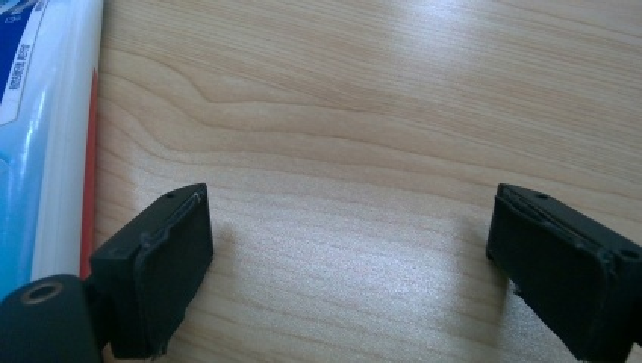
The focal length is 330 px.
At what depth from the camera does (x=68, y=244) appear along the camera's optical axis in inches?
3.47

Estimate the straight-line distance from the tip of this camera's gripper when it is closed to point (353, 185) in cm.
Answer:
0.6

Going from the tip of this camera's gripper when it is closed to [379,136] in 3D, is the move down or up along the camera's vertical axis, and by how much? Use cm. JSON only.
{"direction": "up", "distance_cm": 2.3}

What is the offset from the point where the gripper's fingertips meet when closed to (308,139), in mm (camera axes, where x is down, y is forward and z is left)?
(-22, 10, 13)

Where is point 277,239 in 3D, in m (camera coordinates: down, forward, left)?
(0.019, 0.105, 0.014)

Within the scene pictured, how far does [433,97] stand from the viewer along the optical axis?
131 millimetres

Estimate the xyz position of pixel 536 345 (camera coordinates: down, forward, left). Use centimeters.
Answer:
(4.6, 9.0, -6.0)

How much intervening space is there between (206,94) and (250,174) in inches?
1.68

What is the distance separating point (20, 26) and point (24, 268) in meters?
0.088

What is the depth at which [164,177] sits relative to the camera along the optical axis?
115 mm

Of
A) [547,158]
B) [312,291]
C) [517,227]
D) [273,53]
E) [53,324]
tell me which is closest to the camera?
[53,324]

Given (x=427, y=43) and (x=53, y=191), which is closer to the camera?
(x=53, y=191)

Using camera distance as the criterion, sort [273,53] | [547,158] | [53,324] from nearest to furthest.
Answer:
[53,324]
[547,158]
[273,53]

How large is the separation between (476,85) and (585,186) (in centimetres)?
5.4

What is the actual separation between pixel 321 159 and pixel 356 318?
0.054 meters

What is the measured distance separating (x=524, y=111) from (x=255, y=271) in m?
0.117

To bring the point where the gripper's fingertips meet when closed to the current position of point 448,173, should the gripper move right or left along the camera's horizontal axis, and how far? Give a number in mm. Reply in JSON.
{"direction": "right", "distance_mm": 36}

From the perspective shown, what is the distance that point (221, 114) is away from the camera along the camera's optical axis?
5.03 inches

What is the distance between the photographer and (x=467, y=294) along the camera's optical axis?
97 millimetres

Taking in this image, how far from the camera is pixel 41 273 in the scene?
8.2 centimetres

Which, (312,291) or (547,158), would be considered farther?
(547,158)

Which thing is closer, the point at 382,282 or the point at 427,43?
the point at 382,282

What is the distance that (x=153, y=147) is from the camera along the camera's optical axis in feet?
0.397

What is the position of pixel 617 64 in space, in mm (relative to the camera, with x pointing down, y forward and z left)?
(-50, 139, -126)

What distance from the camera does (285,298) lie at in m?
0.096

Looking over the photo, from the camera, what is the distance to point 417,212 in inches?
4.27

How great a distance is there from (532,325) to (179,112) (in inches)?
5.45
